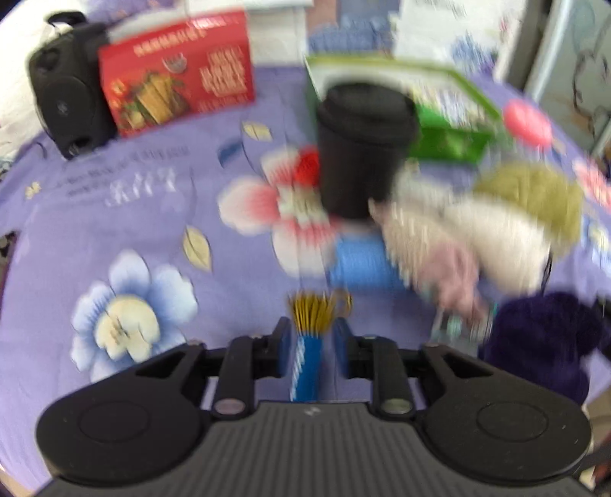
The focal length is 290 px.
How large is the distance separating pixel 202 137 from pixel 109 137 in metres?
0.179

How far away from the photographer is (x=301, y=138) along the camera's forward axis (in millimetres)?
336

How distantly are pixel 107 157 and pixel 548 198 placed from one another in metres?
0.527

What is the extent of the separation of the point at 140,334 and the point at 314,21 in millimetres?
534

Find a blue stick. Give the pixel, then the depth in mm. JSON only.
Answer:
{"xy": [306, 367], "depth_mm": 176}

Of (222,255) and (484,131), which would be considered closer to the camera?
(222,255)

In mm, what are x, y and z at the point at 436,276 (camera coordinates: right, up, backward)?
(72, -13, -158)

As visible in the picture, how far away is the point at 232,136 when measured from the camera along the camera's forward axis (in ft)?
1.107

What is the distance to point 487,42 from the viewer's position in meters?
0.420

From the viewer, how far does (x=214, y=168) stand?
0.302 m

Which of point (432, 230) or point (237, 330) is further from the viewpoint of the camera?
point (237, 330)

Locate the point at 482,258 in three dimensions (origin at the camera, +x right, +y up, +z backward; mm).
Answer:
(109, -3, -163)

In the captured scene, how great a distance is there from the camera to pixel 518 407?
0.163 ft

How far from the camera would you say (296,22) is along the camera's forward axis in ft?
1.254

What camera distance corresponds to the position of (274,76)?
44.3 cm

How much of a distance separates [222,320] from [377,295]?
12.4 centimetres

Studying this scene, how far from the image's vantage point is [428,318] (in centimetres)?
21.5

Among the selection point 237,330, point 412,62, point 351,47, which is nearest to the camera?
point 237,330
